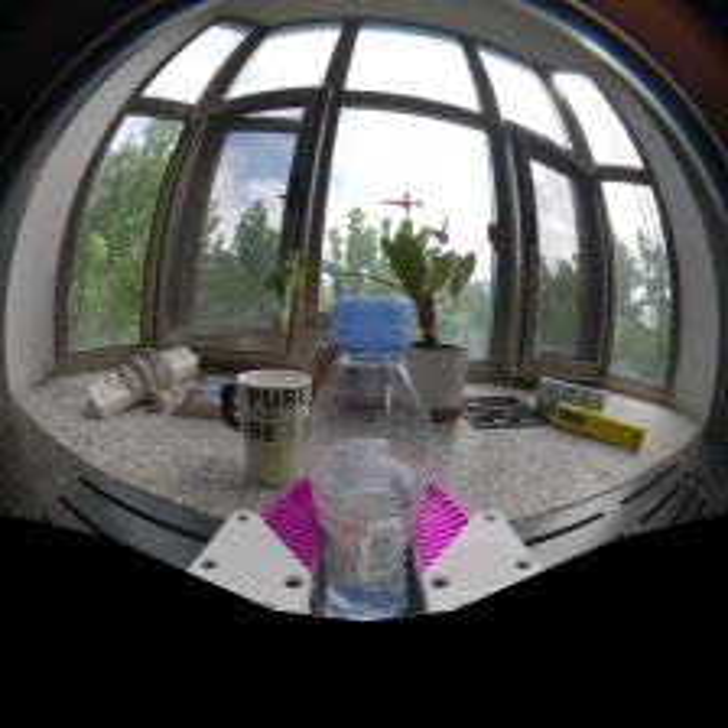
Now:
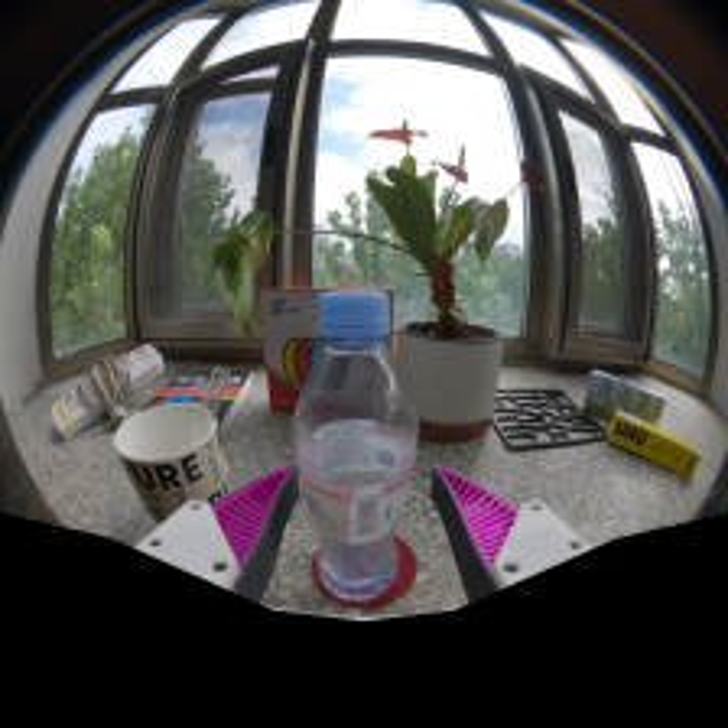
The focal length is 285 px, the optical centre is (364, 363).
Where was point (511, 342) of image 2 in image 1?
[477, 364]
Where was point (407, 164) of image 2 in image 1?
[407, 225]
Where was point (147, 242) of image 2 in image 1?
[171, 257]
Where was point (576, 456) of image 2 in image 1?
[527, 432]
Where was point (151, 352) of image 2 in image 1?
[186, 353]
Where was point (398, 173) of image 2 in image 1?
[404, 238]
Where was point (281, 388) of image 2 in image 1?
hidden
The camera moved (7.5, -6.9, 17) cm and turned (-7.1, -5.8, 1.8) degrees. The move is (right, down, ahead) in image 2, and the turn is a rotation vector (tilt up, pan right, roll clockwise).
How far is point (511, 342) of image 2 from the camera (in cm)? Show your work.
Same point in image 1: (477, 364)
Lens distortion: too large to triangulate
Depth by eye ≈ 75.6 cm
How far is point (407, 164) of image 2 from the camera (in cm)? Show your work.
Same point in image 1: (407, 225)
Lens distortion: too large to triangulate
Depth by eye ≈ 38.4 cm
